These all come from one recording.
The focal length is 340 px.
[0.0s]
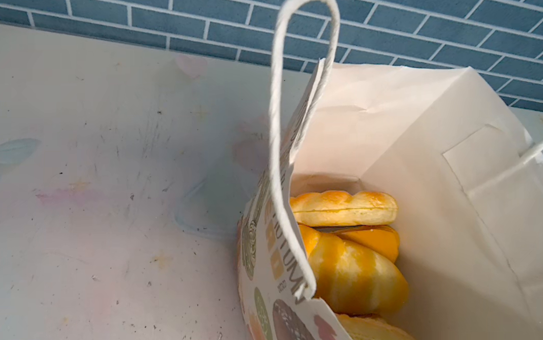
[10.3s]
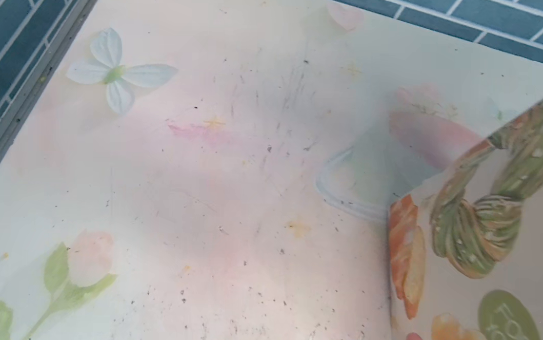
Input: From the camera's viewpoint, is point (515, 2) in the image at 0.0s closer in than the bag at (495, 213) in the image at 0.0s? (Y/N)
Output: N.
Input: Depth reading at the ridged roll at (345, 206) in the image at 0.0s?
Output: The camera is 28.5 centimeters from the ridged roll at (345, 206) in the image at 0.0s.
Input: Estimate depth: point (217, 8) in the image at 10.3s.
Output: Its depth is about 46.2 centimeters.
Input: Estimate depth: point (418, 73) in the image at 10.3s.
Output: Point (418, 73) in the image at 10.3s sits about 48.5 centimeters away.
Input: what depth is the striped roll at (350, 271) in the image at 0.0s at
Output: About 25.5 centimeters from the camera.
